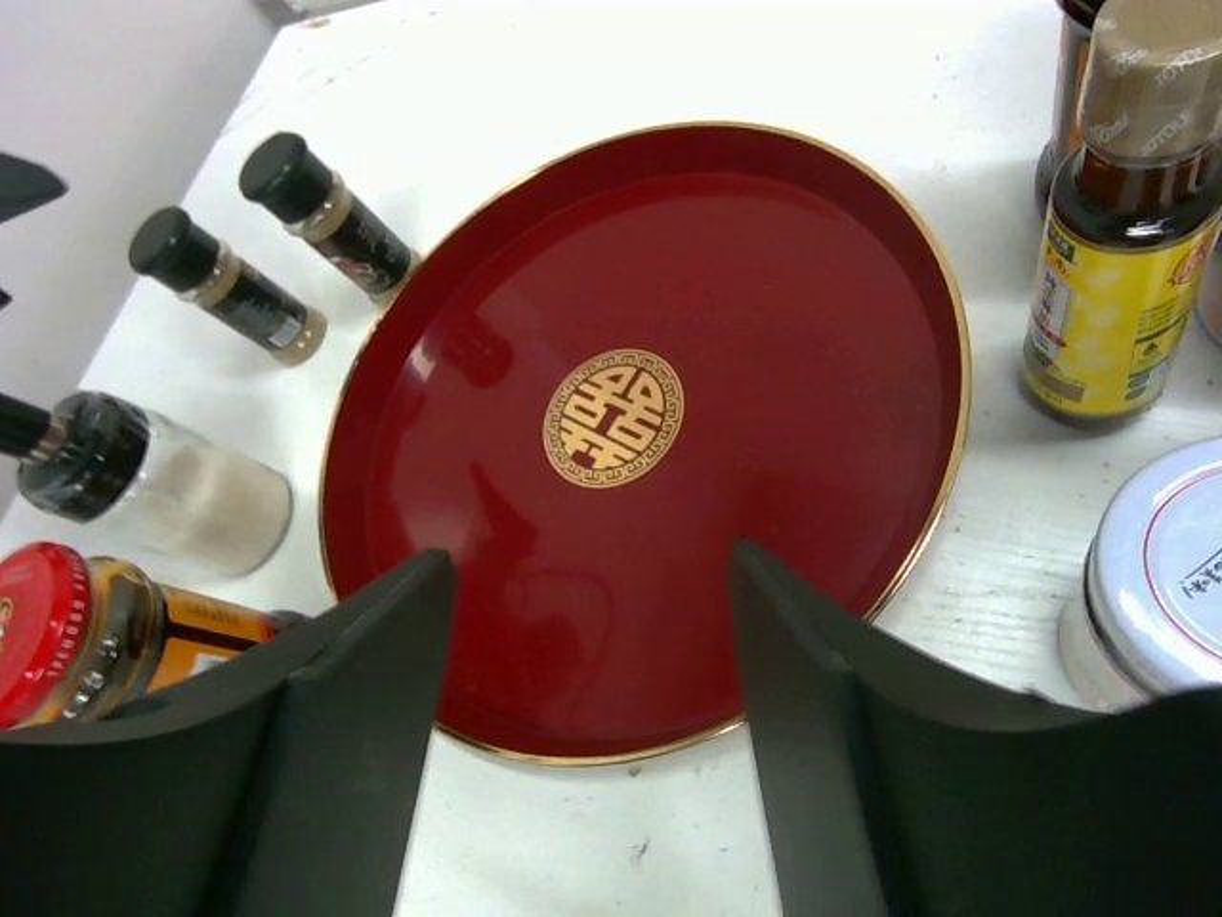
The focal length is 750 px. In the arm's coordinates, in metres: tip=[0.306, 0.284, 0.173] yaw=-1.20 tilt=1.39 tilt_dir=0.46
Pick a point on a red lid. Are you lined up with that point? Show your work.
Red lid: at (44, 577)
Spot straight below the gripper: (778, 697)
Gap right in the image ≈ -0.215 m
Gap up in the image ≈ 0.035 m
Image right, in the arm's axes = (cos(yaw), sin(yaw)) = (cos(-1.20), sin(-1.20)) = (0.362, -0.932)
Image up, in the arm's axes = (-sin(yaw), cos(yaw)) = (0.932, 0.362)
Move = gap right × image right + gap up × image up = -0.215 × (0.362, -0.932) + 0.035 × (0.932, 0.362) = (-0.045, 0.213) m
Goal = tip + move = (0.306, 0.284) + (-0.045, 0.213) = (0.261, 0.497) m
Length of the move = √((-0.045)² + 0.213²) = 0.218 m
Lined up (within 0.02 m)? 0.218 ≥ 0.02, so no
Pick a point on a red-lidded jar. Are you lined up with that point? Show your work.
Red-lidded jar: at (96, 635)
Spot straight below the gripper: (778, 697)
Gap right in the image ≈ -0.201 m
Gap up in the image ≈ 0.017 m
Image right, in the arm's axes = (cos(yaw), sin(yaw)) = (cos(-1.20), sin(-1.20)) = (0.362, -0.932)
Image up, in the arm's axes = (-sin(yaw), cos(yaw)) = (0.932, 0.362)
Move = gap right × image right + gap up × image up = -0.201 × (0.362, -0.932) + 0.017 × (0.932, 0.362) = (-0.057, 0.193) m
Goal = tip + move = (0.306, 0.284) + (-0.057, 0.193) = (0.249, 0.477) m
Length of the move = √((-0.057)² + 0.193²) = 0.201 m
Lined up (within 0.02 m)? 0.201 ≥ 0.02, so no
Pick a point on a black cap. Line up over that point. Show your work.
Black cap: at (172, 249)
Spot straight below the gripper: (778, 697)
Gap right in the image ≈ -0.258 m
Gap up in the image ≈ 0.226 m
Image right, in the arm's axes = (cos(yaw), sin(yaw)) = (cos(-1.20), sin(-1.20)) = (0.362, -0.932)
Image up, in the arm's axes = (-sin(yaw), cos(yaw)) = (0.932, 0.362)
Move = gap right × image right + gap up × image up = -0.258 × (0.362, -0.932) + 0.226 × (0.932, 0.362) = (0.117, 0.322) m
Goal = tip + move = (0.306, 0.284) + (0.117, 0.322) = (0.423, 0.606) m
Length of the move = √(0.117² + 0.322²) = 0.343 m
Lined up already (within 0.02 m)? 0.343 ≥ 0.02, so no
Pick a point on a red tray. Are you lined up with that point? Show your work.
Red tray: at (690, 344)
Spot straight below the gripper: (778, 697)
Gap right in the image ≈ -0.020 m
Gap up in the image ≈ 0.157 m
Image right, in the arm's axes = (cos(yaw), sin(yaw)) = (cos(-1.20), sin(-1.20)) = (0.362, -0.932)
Image up, in the arm's axes = (-sin(yaw), cos(yaw)) = (0.932, 0.362)
Move = gap right × image right + gap up × image up = -0.020 × (0.362, -0.932) + 0.157 × (0.932, 0.362) = (0.139, 0.075) m
Goal = tip + move = (0.306, 0.284) + (0.139, 0.075) = (0.445, 0.359) m
Length of the move = √(0.139² + 0.075²) = 0.158 m
Lined up (within 0.02 m)? 0.158 ≥ 0.02, so no
